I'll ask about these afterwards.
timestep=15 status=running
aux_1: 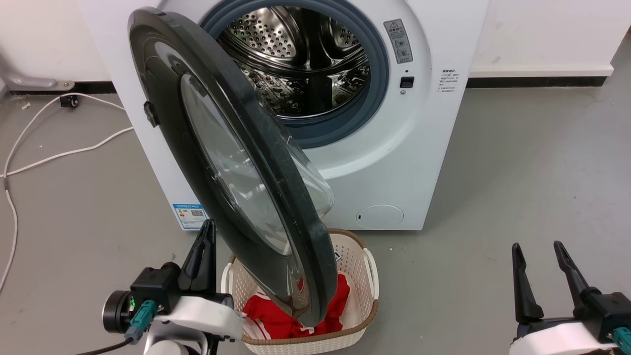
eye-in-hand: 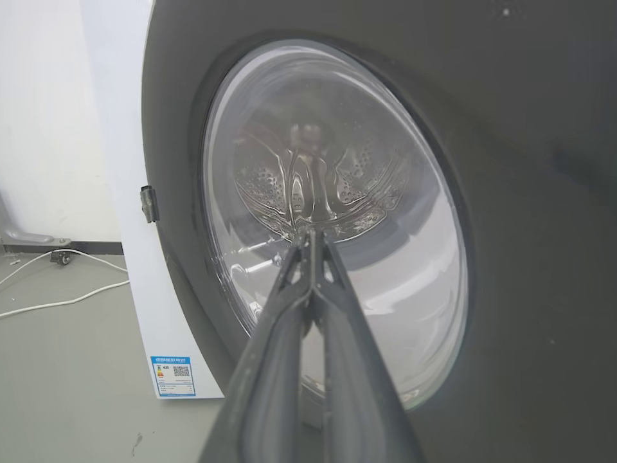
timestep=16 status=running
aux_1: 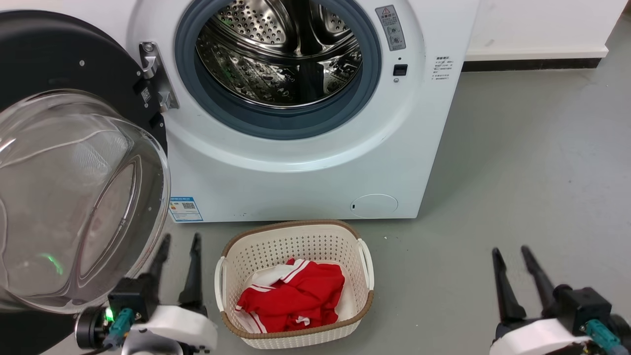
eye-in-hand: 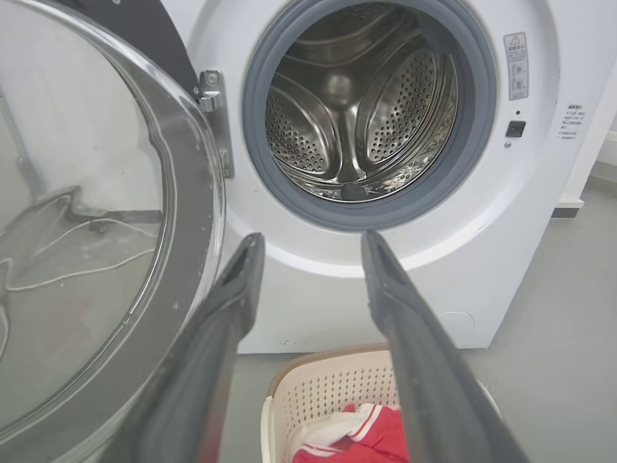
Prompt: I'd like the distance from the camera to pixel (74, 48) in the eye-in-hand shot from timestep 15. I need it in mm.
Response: It's roughly 822 mm from the lens.

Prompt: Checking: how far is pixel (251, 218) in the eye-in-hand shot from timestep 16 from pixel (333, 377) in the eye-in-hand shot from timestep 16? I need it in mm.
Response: It comes to 292 mm.

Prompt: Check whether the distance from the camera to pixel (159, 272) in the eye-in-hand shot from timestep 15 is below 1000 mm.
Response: yes

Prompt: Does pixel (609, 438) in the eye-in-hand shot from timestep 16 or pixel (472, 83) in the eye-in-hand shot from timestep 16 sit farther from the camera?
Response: Looks like pixel (609, 438) in the eye-in-hand shot from timestep 16.

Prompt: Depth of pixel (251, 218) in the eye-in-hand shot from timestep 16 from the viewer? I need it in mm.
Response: Roughly 493 mm from the viewpoint.

